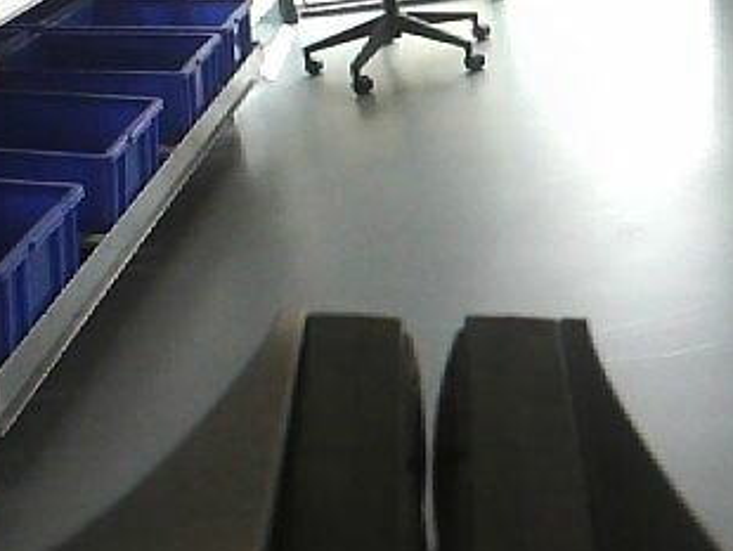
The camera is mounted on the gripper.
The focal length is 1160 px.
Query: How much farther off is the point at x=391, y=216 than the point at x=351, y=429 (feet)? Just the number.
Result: 8.3
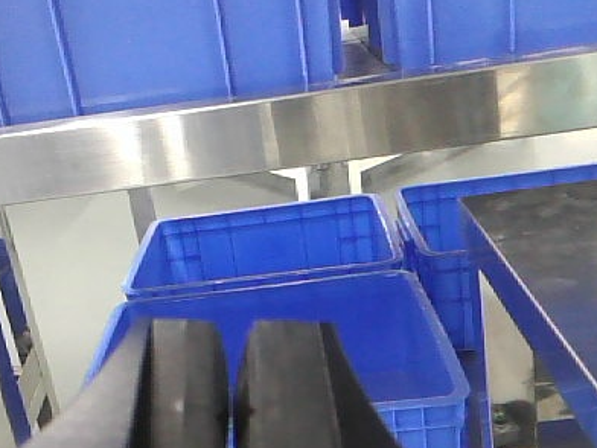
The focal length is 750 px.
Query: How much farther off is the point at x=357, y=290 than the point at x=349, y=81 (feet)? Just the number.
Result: 1.6
